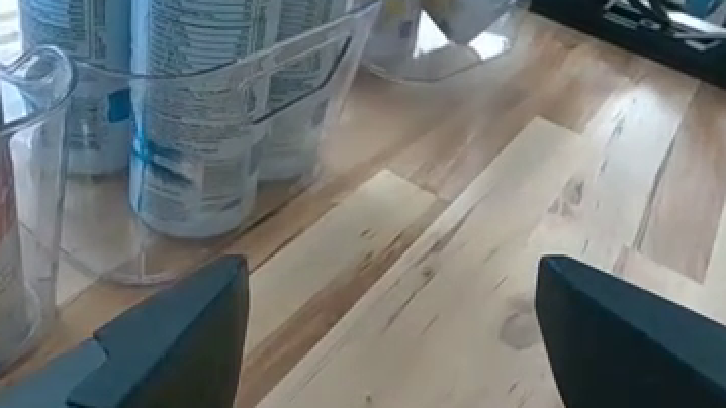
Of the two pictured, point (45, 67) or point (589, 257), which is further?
point (589, 257)

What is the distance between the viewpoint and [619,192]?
0.404 meters

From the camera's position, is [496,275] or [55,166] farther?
[496,275]

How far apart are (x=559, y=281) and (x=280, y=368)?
17.3 cm

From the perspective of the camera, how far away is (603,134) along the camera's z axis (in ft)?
1.513

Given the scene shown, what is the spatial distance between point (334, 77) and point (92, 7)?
10.6 centimetres

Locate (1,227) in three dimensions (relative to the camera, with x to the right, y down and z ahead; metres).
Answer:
(-0.108, 0.007, 0.191)

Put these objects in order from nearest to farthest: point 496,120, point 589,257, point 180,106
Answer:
point 180,106 < point 589,257 < point 496,120

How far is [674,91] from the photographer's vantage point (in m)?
0.547

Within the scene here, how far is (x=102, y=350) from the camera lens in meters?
0.071

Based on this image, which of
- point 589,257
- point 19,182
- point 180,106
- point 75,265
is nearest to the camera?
point 19,182

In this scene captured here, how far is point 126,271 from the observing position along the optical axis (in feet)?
0.900

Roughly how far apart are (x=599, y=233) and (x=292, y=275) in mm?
179

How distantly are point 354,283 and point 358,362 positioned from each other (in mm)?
43

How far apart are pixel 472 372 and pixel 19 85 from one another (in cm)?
20.0

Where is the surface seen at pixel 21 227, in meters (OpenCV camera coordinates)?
(-0.108, 0.007, 0.203)

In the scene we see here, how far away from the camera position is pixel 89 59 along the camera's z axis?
269 mm

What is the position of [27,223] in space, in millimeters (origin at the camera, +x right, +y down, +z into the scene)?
(-108, 6, 206)

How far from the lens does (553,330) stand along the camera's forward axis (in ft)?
0.338

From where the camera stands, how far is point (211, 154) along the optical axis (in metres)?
0.261

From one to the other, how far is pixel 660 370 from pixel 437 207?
0.921 ft

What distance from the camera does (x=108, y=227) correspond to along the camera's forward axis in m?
0.290

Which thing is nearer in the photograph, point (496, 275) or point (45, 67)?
point (45, 67)
